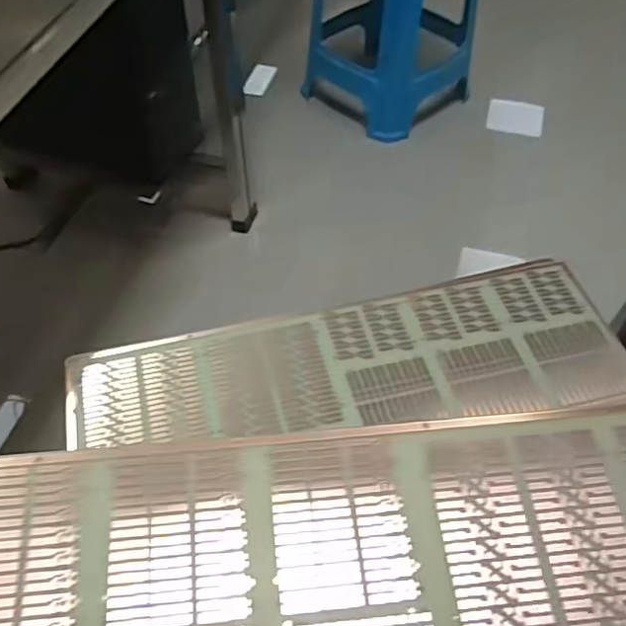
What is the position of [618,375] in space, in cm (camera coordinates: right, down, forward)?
(24.8, 5.5, 48.2)

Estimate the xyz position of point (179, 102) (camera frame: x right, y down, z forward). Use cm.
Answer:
(-27.0, -40.9, 125.7)

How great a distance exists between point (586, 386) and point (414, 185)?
180.6 cm

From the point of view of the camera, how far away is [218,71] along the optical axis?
1131 millimetres

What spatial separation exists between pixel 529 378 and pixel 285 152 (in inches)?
73.36

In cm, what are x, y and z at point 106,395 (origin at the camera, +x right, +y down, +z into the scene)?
(-16.6, 6.9, 46.5)

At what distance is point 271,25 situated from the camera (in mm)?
2152

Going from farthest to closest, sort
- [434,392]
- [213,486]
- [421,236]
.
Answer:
[421,236]
[434,392]
[213,486]

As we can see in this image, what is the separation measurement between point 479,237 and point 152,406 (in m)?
2.140

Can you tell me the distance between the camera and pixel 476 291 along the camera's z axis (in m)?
0.544

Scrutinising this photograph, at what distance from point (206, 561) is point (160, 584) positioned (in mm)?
23

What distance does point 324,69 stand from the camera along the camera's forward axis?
5.544 feet

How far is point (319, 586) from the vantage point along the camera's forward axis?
0.260 meters

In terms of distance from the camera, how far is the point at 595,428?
0.314 m

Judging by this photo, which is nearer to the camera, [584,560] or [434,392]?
[584,560]

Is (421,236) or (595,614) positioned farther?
(421,236)

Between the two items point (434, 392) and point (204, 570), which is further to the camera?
point (434, 392)

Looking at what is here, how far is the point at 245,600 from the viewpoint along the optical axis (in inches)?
9.96

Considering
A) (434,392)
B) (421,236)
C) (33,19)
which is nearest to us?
(434,392)

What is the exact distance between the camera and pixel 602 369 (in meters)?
0.487

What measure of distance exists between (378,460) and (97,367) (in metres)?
0.287

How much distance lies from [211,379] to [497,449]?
9.98 inches

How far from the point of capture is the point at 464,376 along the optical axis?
48.4cm
